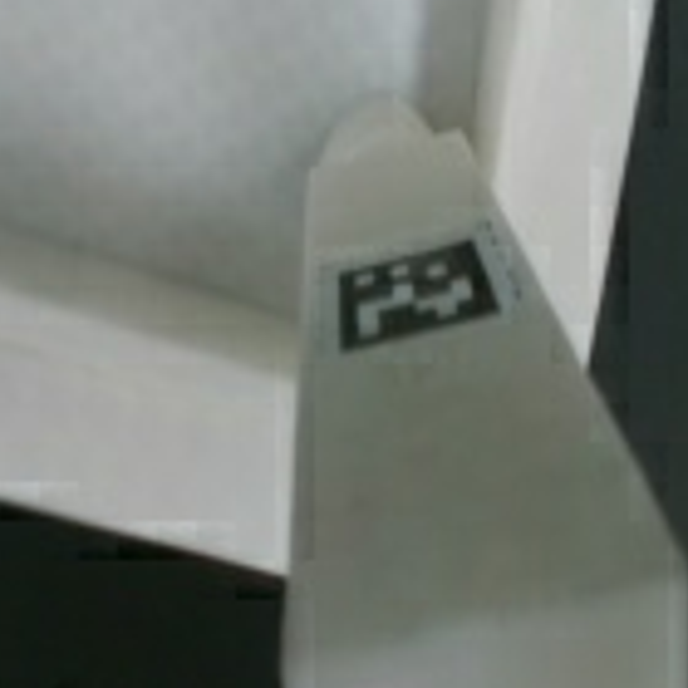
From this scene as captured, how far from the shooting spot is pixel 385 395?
0.291ft

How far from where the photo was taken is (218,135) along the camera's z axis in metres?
0.188

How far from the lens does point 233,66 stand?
0.610ft

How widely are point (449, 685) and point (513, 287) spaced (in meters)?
0.049

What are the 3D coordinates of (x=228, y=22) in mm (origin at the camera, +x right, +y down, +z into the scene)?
(-27, -43, 184)

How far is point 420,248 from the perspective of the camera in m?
0.119

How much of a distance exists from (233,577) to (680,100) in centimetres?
13.5

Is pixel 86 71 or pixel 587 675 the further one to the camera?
pixel 86 71

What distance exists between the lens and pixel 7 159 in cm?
18.7

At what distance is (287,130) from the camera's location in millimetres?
189

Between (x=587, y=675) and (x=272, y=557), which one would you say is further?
(x=272, y=557)

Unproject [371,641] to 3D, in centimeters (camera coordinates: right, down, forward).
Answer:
(0.2, 1.3, 6.1)

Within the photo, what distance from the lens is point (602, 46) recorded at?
0.163m

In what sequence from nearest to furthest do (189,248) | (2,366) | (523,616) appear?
(523,616)
(2,366)
(189,248)

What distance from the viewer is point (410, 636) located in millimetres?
61

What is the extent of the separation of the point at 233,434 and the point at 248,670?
0.056 meters

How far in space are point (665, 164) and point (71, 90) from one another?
146mm
